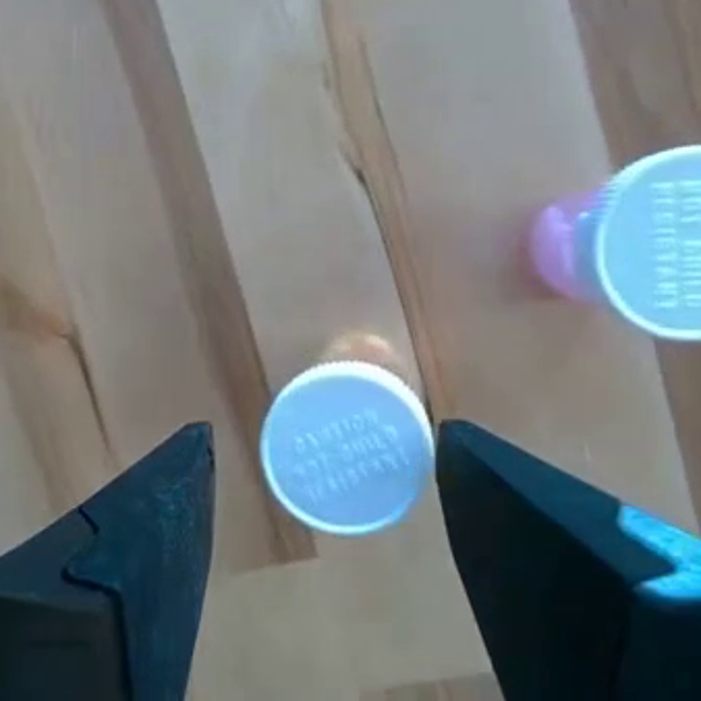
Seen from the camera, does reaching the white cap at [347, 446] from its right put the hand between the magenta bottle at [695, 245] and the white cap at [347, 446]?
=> yes
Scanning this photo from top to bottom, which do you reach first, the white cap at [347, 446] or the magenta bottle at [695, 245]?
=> the magenta bottle
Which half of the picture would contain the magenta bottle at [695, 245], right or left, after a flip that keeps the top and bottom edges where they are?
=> left
